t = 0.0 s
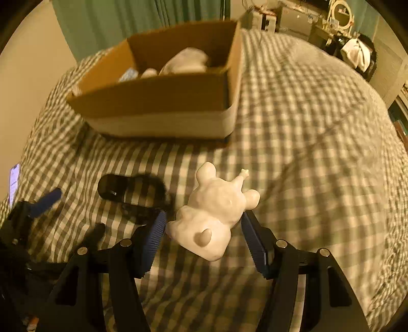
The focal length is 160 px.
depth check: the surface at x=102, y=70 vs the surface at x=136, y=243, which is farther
The surface at x=102, y=70.
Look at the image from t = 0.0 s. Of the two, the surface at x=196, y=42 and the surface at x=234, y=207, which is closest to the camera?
The surface at x=234, y=207.
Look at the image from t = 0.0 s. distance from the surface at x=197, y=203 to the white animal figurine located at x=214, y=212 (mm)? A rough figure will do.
15 mm.
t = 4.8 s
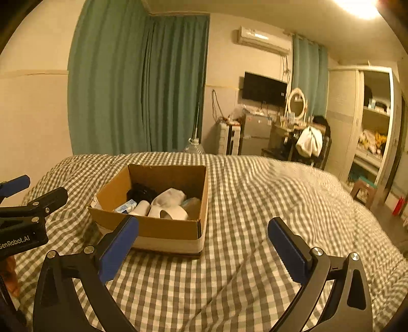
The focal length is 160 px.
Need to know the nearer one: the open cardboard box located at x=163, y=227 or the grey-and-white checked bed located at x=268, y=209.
The open cardboard box.
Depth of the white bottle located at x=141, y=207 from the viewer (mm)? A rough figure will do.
332 mm.
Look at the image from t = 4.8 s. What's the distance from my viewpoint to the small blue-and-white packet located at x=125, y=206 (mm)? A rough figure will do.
309 mm.
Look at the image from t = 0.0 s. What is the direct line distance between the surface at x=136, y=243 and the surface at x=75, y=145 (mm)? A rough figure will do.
278 mm.
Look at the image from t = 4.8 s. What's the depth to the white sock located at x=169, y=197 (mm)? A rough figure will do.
329 mm.
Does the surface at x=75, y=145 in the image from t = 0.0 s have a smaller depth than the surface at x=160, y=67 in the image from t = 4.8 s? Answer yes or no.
Yes.
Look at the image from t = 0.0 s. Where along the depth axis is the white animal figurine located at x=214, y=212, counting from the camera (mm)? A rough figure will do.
112 mm.
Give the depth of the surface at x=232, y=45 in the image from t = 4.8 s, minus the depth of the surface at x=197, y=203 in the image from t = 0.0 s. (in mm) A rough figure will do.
1460 mm.
